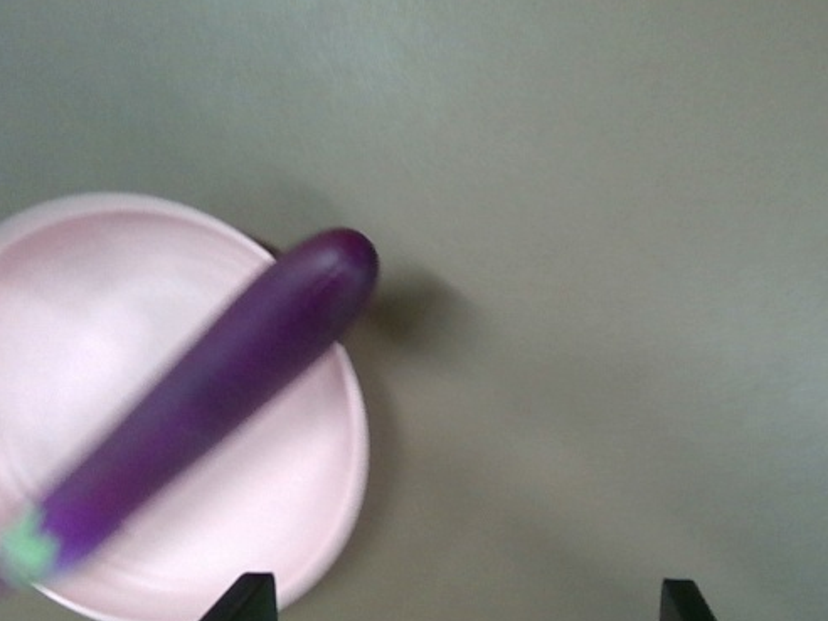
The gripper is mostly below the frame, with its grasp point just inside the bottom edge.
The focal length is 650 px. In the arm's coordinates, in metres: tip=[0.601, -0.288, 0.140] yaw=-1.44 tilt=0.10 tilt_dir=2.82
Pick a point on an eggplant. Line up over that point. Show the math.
Eggplant: pixel (204, 403)
Where the gripper would land: (501, 448)
Error right in the image ≈ -0.109 m
Error up in the image ≈ 0.037 m
Image right, in the arm's axes = (cos(yaw), sin(yaw)) = (cos(-1.44), sin(-1.44)) = (0.130, -0.991)
Image up, in the arm's axes = (-sin(yaw), cos(yaw)) = (0.991, 0.130)
Move = error right * image right + error up * image up = -0.109 * (0.130, -0.991) + 0.037 * (0.991, 0.130) = (0.022, 0.113) m
Target = tip + move = (0.601, -0.288) + (0.022, 0.113) = (0.623, -0.175) m
Distance to move = sqrt(0.022^2 + 0.113^2) = 0.115 m
Lined up already (within 0.02 m)? 0.115 >= 0.02, so no
